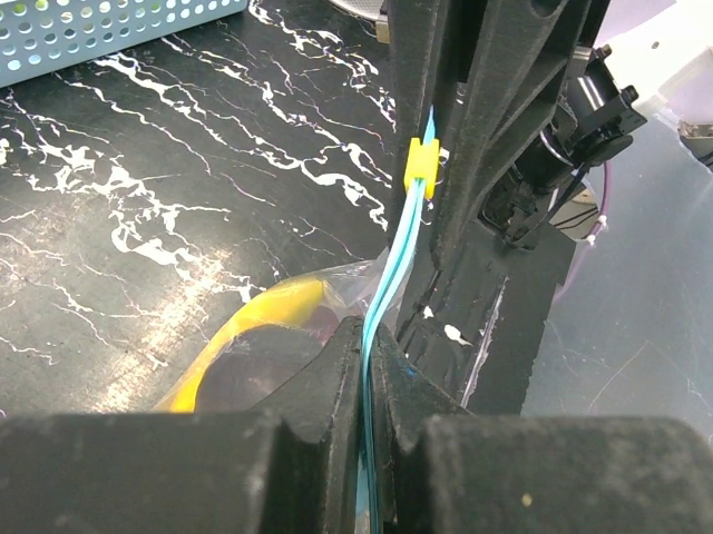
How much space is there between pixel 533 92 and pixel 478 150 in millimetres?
35

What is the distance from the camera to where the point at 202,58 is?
18.04 inches

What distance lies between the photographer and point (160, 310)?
0.357 meters

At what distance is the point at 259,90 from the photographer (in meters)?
0.465

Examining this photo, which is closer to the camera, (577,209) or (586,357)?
(586,357)

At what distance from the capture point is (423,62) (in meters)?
0.133

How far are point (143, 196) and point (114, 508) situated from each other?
39.5cm

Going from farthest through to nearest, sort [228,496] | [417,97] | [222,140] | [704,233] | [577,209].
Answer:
1. [704,233]
2. [577,209]
3. [222,140]
4. [417,97]
5. [228,496]

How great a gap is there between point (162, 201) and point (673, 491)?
16.01 inches

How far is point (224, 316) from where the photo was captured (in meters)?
0.370

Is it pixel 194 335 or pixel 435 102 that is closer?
pixel 435 102

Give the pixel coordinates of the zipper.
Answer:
(396, 261)

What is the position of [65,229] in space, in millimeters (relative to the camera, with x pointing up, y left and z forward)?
(27, 213, 357)

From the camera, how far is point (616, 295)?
0.518m

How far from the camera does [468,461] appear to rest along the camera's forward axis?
31 mm

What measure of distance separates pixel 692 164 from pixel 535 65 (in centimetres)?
67.7

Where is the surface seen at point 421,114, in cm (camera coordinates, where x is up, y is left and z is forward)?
(4.4, -1.9, 13.8)

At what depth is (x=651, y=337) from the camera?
0.510 m
